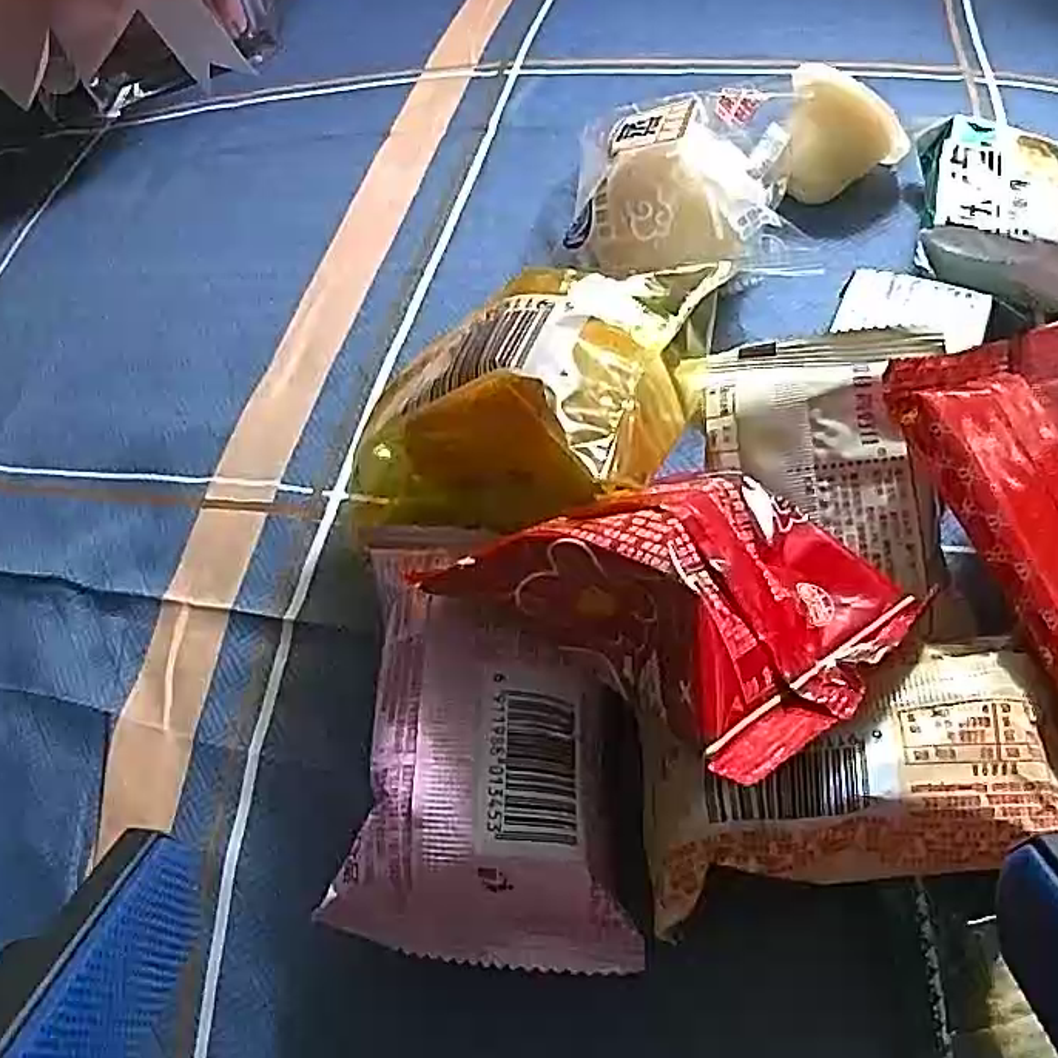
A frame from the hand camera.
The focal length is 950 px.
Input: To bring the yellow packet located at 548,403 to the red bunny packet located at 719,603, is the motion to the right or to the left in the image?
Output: right
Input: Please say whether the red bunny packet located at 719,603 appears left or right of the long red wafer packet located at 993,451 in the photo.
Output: left
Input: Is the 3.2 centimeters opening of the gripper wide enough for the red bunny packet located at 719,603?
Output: no
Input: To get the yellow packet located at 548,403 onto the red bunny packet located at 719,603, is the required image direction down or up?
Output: down
